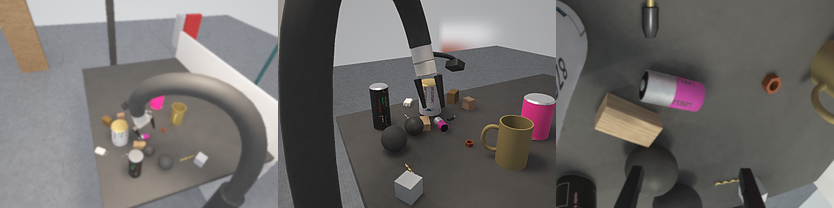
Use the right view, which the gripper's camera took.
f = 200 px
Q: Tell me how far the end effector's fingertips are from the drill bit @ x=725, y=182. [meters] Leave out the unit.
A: 0.193
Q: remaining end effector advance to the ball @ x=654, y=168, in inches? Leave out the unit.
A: 0.9
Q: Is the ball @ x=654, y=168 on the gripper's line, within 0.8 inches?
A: No
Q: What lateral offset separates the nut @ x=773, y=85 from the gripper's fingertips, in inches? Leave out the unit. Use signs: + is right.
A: +3.6
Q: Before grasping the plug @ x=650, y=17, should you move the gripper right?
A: No
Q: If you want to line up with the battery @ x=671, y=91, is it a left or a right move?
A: left
